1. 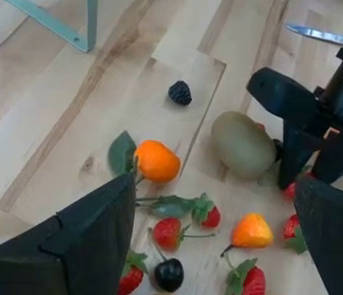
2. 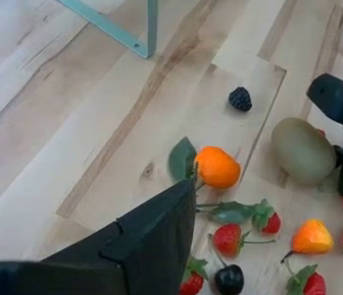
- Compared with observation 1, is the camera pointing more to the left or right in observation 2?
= left
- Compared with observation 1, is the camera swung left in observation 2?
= yes
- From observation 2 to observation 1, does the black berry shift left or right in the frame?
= left
